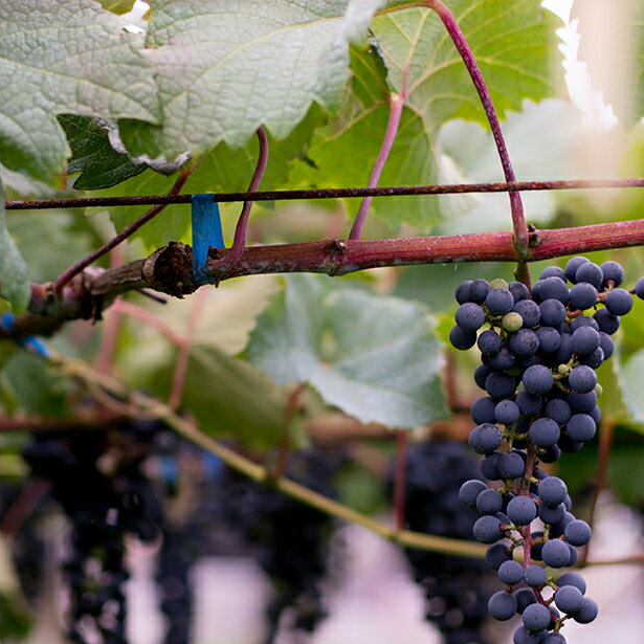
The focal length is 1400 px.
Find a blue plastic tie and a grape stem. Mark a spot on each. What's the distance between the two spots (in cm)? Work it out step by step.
Blue plastic tie: at (204, 232), depth ≈ 64.4 cm
Grape stem: at (380, 155), depth ≈ 70.4 cm
Gap in the image plane ≈ 9.6 cm
Depth gap = 70.4 - 64.4 = 6.0 cm
Distance = √(gap in the image plane² + depth gap²) = √(9.6² + 6.0²) = 11.3 cm
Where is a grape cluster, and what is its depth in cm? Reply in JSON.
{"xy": [537, 429], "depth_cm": 59.8}
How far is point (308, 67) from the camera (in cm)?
61.8
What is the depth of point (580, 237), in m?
0.612
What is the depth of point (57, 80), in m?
0.619
